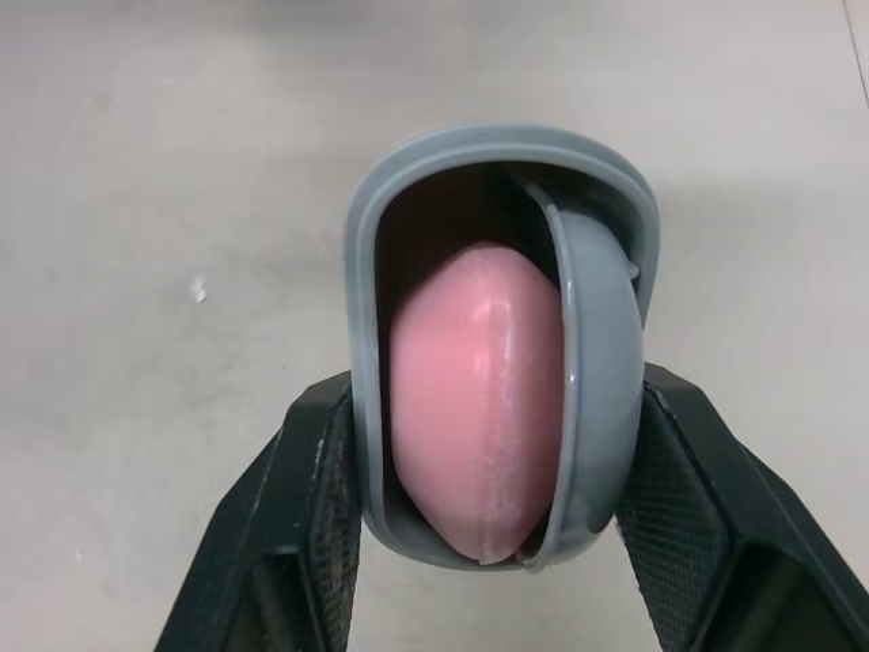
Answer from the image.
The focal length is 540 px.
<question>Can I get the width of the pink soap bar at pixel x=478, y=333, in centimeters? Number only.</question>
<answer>2.2</answer>
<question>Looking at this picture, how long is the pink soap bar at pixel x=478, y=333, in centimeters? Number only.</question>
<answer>4.1</answer>
